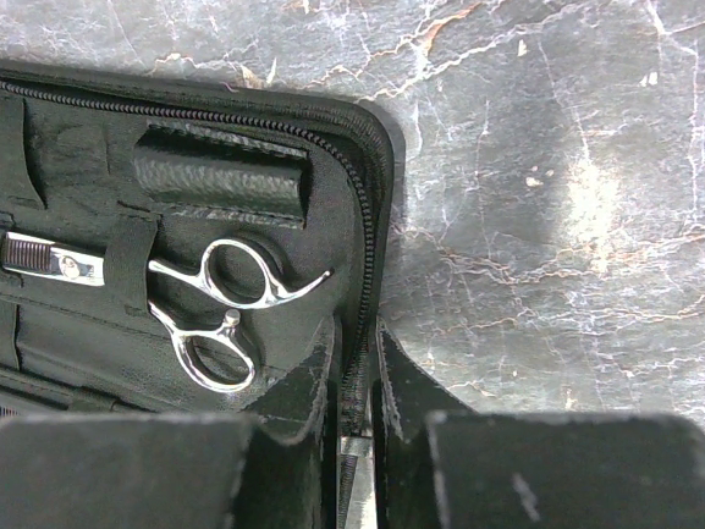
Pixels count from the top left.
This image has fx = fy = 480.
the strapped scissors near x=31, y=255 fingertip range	5.0 in
